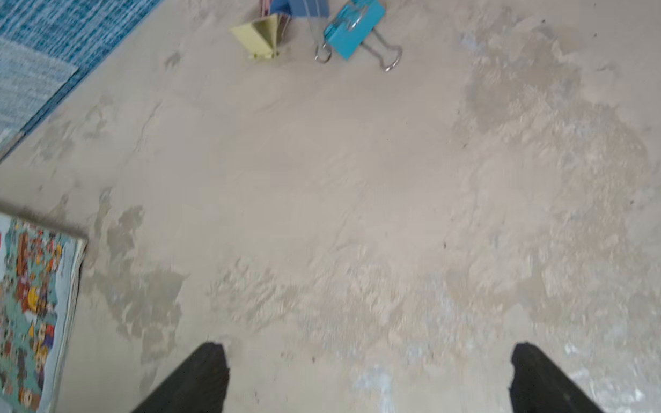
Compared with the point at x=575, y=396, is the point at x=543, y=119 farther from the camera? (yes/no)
Yes.
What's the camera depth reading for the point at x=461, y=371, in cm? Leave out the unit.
26.3
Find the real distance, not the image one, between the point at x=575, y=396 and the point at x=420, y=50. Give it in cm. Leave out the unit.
25.8
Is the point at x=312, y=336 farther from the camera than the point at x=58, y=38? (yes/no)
No.
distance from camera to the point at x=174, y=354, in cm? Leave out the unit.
38.0
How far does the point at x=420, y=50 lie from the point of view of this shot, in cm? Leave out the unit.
27.9
